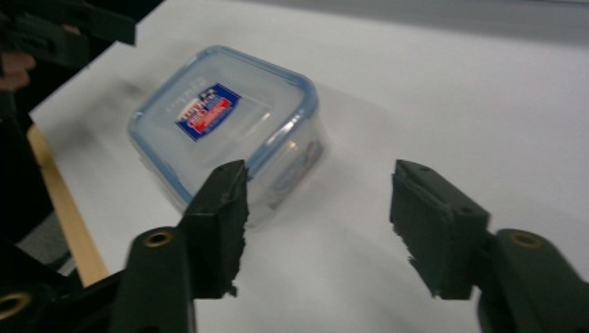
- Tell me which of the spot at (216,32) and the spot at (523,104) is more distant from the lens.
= spot at (216,32)
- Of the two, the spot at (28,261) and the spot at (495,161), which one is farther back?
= spot at (28,261)
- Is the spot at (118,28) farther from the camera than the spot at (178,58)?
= no
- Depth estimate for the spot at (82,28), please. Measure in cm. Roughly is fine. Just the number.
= 26
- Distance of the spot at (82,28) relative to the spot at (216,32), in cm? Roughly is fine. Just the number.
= 13
